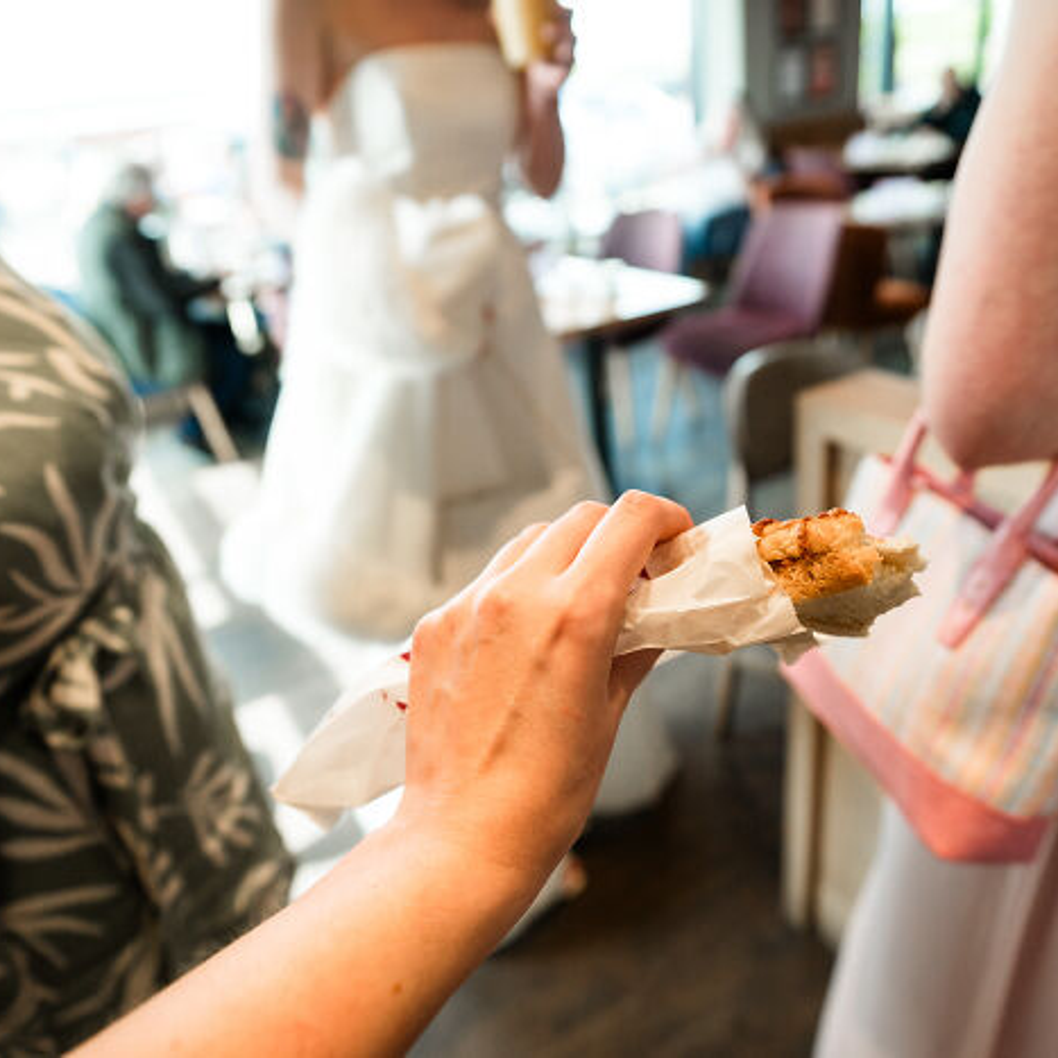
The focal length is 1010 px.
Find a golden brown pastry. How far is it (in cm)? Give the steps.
Position in the image: (837, 569)
Opposite edges: (755, 533), (916, 594)
Size in pixels = sqrt((916 - 755)**2 + (594 - 533)**2) = 172 px
True size ~ 7.8 cm
Distance from the camera = focal length * true size / size in pixels = 1010 * 7.8 / 172 = 45.8 cm
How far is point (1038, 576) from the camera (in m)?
0.643
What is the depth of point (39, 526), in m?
0.628
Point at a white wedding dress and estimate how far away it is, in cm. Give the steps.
Position in the image: (413, 377)
Opposite edges: (399, 50), (603, 812)
Size in pixels = sqrt((603 - 399)**2 + (812 - 50)**2) = 789 px
True size ~ 100.3 cm
Distance from the camera = focal length * true size / size in pixels = 1010 * 100.3 / 789 = 128.4 cm
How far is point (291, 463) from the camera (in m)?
1.356
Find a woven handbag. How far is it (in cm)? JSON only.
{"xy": [979, 646], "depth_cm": 67.3}
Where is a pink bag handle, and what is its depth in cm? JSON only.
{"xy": [1031, 510], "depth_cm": 64.9}
